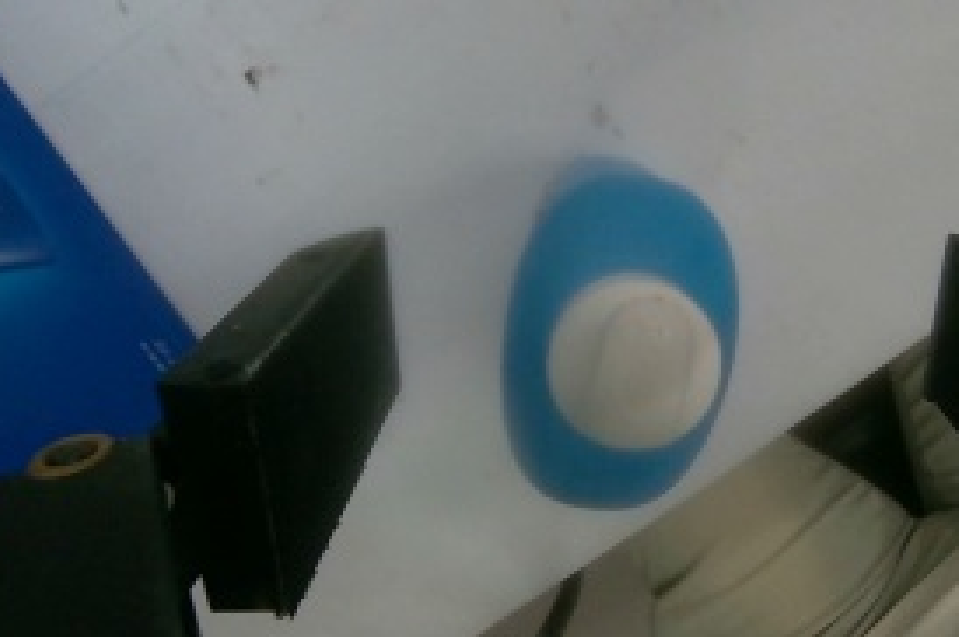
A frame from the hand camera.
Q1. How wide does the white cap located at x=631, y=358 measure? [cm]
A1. The white cap located at x=631, y=358: about 3.1 cm.

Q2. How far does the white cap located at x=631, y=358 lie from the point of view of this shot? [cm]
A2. About 13.2 cm.

